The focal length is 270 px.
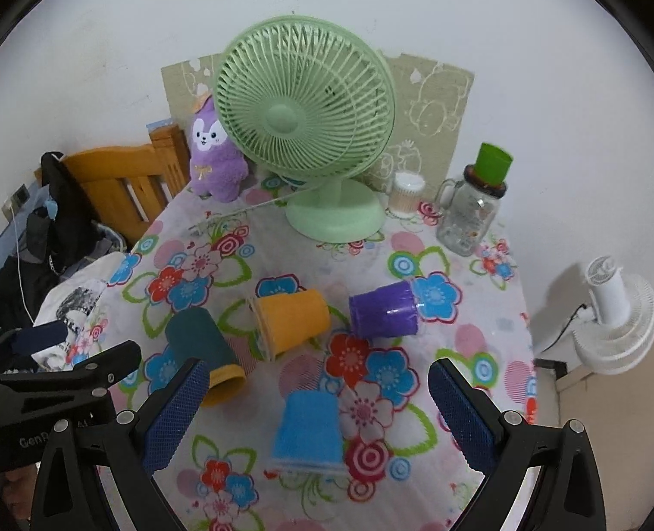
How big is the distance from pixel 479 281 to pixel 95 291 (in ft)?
2.67

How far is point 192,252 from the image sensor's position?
0.41m

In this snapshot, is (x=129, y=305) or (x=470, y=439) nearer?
(x=470, y=439)

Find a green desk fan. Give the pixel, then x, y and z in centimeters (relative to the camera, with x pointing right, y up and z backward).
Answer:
[312, 133], at (-1.4, 13.8, -25.1)

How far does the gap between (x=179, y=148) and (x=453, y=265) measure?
60.3 centimetres

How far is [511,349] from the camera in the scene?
0.30 meters

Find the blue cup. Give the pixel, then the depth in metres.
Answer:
[308,430], 0.194 metres

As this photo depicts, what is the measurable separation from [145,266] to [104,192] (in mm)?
540

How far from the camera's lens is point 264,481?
20.1cm

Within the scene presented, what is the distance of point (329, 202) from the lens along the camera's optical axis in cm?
44.1

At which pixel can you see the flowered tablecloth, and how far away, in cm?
(471, 335), 31.9 cm

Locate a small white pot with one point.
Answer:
(405, 195)

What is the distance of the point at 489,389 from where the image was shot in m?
0.27

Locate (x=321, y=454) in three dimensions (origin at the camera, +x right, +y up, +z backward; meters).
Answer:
(-0.003, -0.152, -0.175)

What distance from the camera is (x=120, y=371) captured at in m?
0.10

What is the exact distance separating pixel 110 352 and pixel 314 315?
0.21m

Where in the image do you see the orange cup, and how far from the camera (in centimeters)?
[290, 320], 26.8 centimeters

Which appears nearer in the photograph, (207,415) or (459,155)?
(207,415)

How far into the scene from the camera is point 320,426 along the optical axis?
0.655 feet

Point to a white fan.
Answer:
[618,318]

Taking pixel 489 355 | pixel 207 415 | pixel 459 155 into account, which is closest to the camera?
pixel 207 415

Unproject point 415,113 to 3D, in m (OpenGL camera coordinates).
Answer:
(0.154, 0.266, -0.390)

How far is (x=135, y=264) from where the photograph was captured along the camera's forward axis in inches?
15.17
